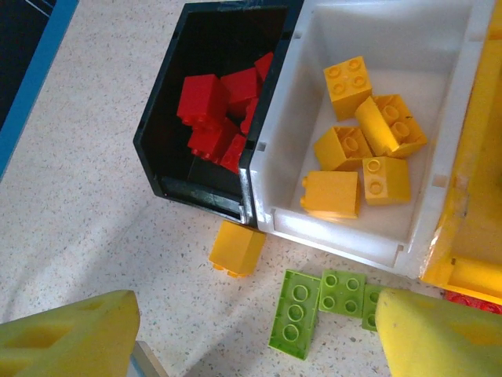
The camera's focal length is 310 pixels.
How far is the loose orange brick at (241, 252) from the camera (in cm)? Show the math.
Actual size ≈ 4.2 cm
Edge pixels: (214, 242), (258, 259)
Apparent size = √((258 - 214)² + (259 - 242)²) = 47 px
Distance from the camera = focal length × actual size / apparent size = 310 × 4.2 / 47 = 27.7 cm
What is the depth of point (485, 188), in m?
0.219
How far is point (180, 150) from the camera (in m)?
0.311
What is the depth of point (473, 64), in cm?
17.3
